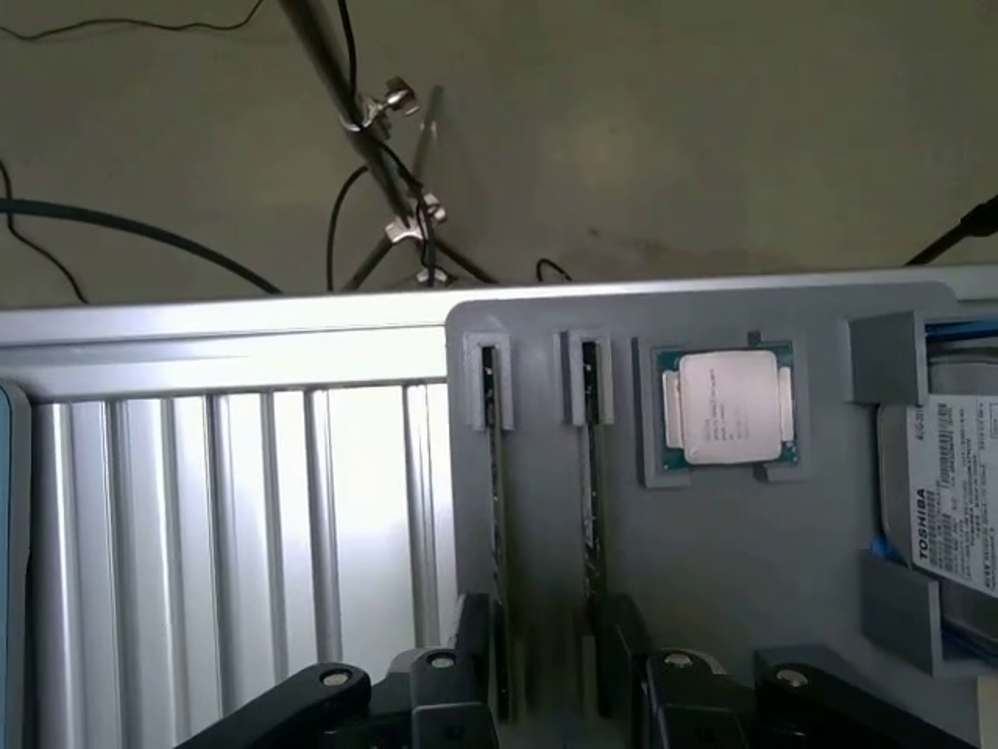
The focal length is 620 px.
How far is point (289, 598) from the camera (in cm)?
24.5
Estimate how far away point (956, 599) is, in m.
0.202
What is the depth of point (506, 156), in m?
1.104
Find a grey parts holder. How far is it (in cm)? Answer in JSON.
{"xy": [736, 557], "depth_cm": 24.3}
